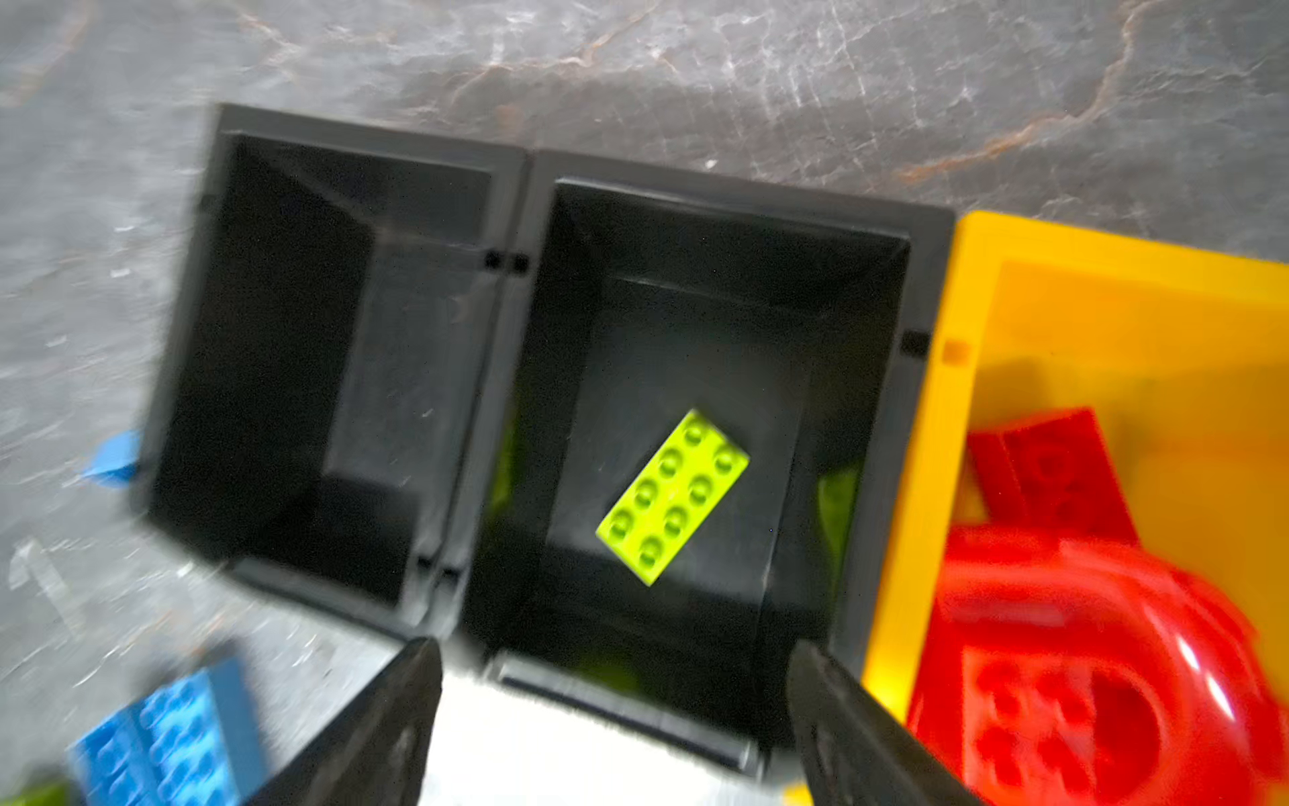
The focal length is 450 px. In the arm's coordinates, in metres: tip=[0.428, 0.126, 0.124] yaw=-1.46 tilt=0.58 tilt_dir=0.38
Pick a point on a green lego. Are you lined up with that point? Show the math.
Green lego: at (673, 498)
Spot straight below the gripper: (651, 555)
Error right in the image ≈ 0.010 m
Error up in the image ≈ 0.022 m
Image right, in the arm's axes = (cos(yaw), sin(yaw)) = (cos(-1.46), sin(-1.46)) = (0.111, -0.994)
Image up, in the arm's axes = (-sin(yaw), cos(yaw)) = (0.994, 0.111)
Move = error right × image right + error up × image up = 0.010 × (0.111, -0.994) + 0.022 × (0.994, 0.111) = (0.023, -0.007) m
Goal = tip + move = (0.428, 0.126) + (0.023, -0.007) = (0.451, 0.119) m
Length of the move = √(0.023² + (-0.007)²) = 0.024 m
Lined up (within 0.02 m)? 0.024 ≥ 0.02, so no
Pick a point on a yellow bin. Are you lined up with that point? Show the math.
Yellow bin: at (1116, 314)
Spot straight below the gripper: (651, 555)
Error right in the image ≈ 0.136 m
Error up in the image ≈ 0.076 m
Image right, in the arm's axes = (cos(yaw), sin(yaw)) = (cos(-1.46), sin(-1.46)) = (0.111, -0.994)
Image up, in the arm's axes = (-sin(yaw), cos(yaw)) = (0.994, 0.111)
Move = error right × image right + error up × image up = 0.136 × (0.111, -0.994) + 0.076 × (0.994, 0.111) = (0.091, -0.127) m
Goal = tip + move = (0.428, 0.126) + (0.091, -0.127) = (0.519, -0.001) m
Length of the move = √(0.091² + (-0.127)²) = 0.156 m
Lined up (within 0.02 m)? 0.156 ≥ 0.02, so no
